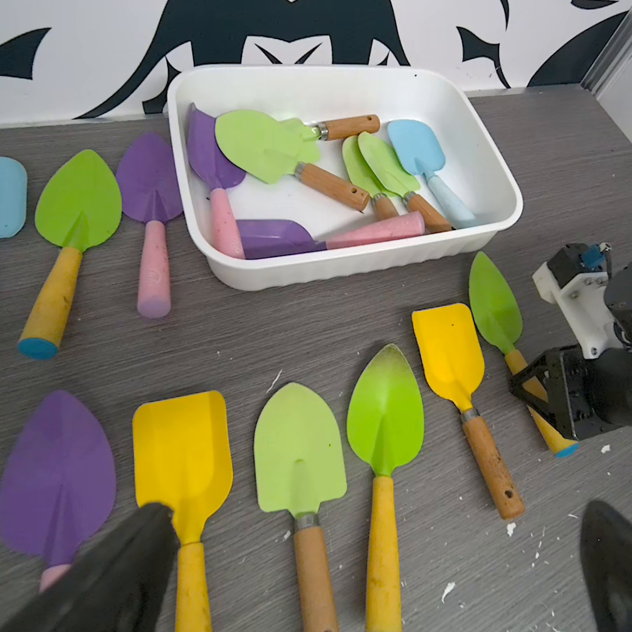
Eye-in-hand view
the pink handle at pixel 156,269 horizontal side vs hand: Left
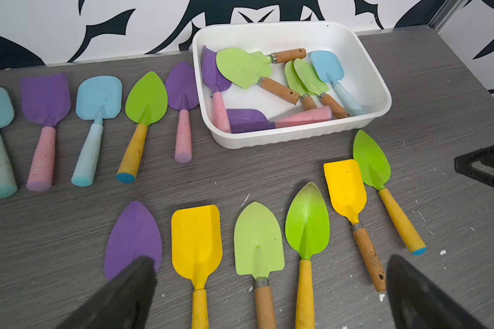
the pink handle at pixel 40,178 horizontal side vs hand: Left
